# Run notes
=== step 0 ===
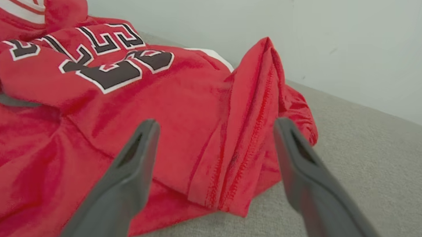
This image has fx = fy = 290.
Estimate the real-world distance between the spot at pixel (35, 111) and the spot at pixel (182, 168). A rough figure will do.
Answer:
My estimate is 11 cm.
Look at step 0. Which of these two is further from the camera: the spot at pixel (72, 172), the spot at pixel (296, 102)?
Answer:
The spot at pixel (296, 102) is further.
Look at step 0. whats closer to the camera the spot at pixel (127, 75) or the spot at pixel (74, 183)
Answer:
The spot at pixel (74, 183) is nearer the lens.
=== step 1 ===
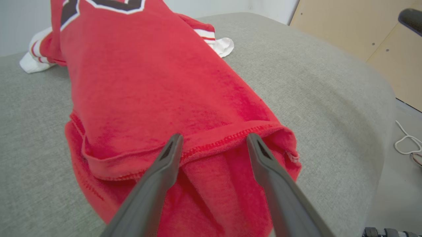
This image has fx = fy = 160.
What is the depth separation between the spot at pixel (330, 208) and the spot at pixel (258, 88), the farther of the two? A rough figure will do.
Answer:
Around 8 cm deeper.
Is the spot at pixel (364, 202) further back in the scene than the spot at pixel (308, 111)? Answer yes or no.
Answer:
no
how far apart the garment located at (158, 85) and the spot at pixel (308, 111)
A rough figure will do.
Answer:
Best guess: 18 cm.
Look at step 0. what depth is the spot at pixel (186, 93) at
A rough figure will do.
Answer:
The spot at pixel (186, 93) sits about 24 cm away.
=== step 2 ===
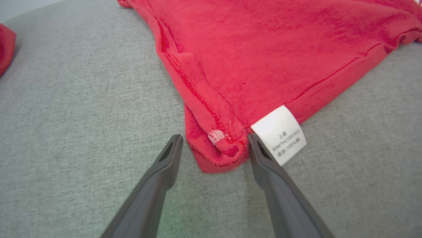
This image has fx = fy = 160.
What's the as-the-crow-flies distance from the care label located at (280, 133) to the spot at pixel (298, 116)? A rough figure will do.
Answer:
Estimated: 2 cm.
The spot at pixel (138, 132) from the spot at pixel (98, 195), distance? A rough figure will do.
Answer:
Best guess: 4 cm.
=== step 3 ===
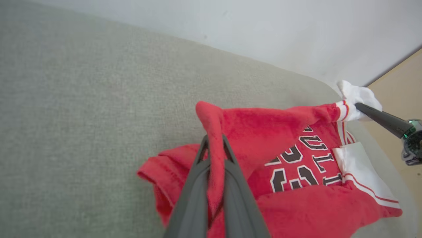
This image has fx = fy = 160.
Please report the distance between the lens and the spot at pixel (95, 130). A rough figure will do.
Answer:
About 13 cm from the camera.
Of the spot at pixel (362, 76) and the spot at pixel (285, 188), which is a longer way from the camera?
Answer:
The more distant is the spot at pixel (362, 76).
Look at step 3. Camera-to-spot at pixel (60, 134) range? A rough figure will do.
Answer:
I'd say 12 cm.
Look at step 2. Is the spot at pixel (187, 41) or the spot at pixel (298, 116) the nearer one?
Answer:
The spot at pixel (298, 116).
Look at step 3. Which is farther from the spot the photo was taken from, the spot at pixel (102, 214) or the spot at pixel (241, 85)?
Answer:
The spot at pixel (241, 85) sits farther back.
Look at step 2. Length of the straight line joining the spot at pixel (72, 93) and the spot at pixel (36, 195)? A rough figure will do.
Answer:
Around 7 cm, point to point.
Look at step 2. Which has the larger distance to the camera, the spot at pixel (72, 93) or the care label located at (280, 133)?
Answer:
I'd go with the spot at pixel (72, 93).
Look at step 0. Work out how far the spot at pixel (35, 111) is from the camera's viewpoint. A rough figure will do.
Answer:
About 20 cm.
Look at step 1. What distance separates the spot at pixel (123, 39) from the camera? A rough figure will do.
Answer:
The camera is 12 cm from the spot at pixel (123, 39).
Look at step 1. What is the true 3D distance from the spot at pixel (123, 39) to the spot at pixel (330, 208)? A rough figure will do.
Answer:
The distance is about 21 cm.
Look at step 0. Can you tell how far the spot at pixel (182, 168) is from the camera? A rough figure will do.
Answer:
It's 19 cm away.
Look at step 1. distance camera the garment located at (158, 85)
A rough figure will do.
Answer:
That's 12 cm.
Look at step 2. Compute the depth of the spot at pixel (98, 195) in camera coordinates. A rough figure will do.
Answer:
Around 9 cm.
